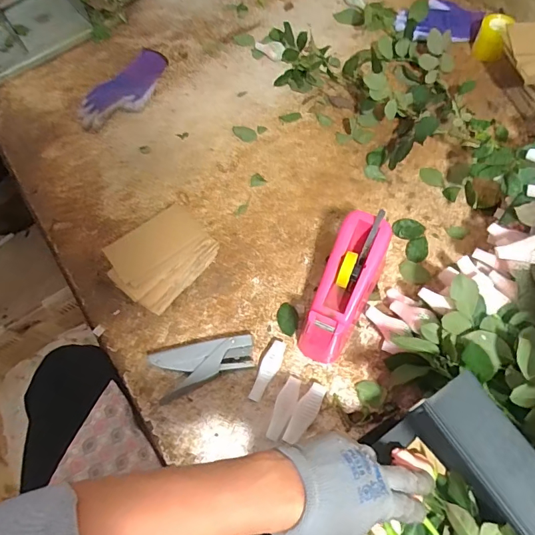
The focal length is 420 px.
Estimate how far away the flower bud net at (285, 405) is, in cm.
57.5
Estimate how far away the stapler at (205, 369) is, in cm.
59.6
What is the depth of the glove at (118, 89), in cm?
83.2
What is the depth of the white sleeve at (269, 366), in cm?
59.9
